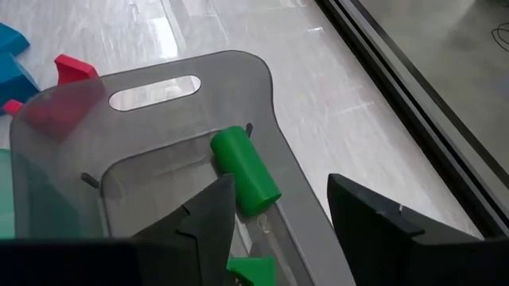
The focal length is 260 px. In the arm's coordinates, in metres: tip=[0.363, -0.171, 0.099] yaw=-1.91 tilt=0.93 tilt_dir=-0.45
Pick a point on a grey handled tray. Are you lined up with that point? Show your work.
Grey handled tray: at (138, 148)
Where the gripper would land if lowered straight down: (250, 235)
Error right in the image ≈ -0.090 m
Error up in the image ≈ 0.063 m
Image right, in the arm's axes = (cos(yaw), sin(yaw)) = (cos(-1.91), sin(-1.91)) = (-0.333, -0.943)
Image up, in the arm's axes = (-sin(yaw), cos(yaw)) = (0.943, -0.333)
Move = error right × image right + error up × image up = -0.090 × (-0.333, -0.943) + 0.063 × (0.943, -0.333) = (0.089, 0.064) m
Goal = tip + move = (0.363, -0.171) + (0.089, 0.064) = (0.452, -0.107) m
Distance to move = √(0.089² + 0.064²) = 0.110 m
Lined up (within 0.02 m)? 0.110 ≥ 0.02, so no
